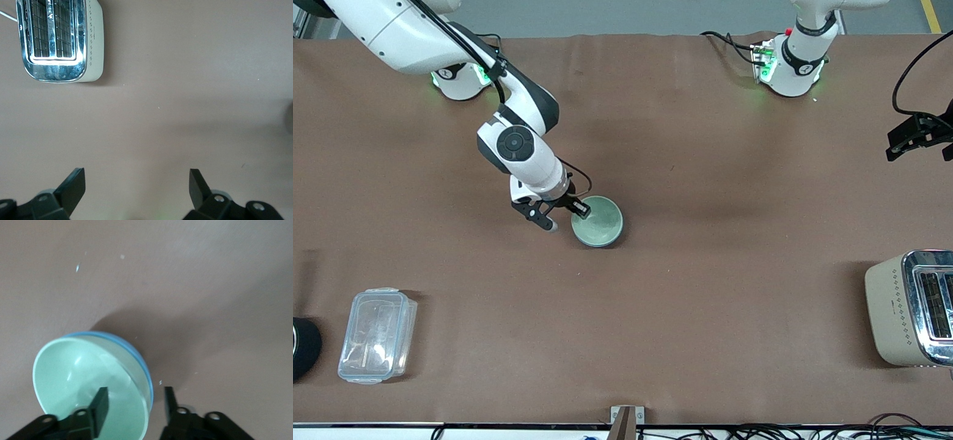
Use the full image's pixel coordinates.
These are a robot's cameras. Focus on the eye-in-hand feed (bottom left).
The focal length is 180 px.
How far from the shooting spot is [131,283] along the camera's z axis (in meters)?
0.204

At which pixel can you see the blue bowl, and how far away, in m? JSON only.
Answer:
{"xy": [138, 354], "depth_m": 0.192}

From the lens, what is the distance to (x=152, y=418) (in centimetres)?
24.0

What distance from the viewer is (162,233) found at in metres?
0.186

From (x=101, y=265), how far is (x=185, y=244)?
0.096 metres

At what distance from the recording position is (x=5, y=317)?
23.8 centimetres

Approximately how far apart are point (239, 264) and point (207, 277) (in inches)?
1.34

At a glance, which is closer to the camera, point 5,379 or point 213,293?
point 213,293

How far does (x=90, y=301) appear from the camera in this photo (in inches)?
8.48

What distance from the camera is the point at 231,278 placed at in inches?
7.38

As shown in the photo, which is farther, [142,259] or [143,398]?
[142,259]

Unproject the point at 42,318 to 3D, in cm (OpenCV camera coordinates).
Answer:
(-13.8, -1.6, 23.0)

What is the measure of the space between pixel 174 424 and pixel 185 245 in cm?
17.0

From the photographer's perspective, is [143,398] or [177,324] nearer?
[143,398]

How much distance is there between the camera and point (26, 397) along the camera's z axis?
26.5 cm

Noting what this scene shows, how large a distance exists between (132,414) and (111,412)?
29mm

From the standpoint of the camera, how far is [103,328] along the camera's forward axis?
22.1cm

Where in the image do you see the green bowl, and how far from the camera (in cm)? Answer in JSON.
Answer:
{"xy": [87, 380], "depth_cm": 21.9}

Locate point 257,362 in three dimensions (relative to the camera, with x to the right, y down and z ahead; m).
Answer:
(0.127, 0.037, 0.204)
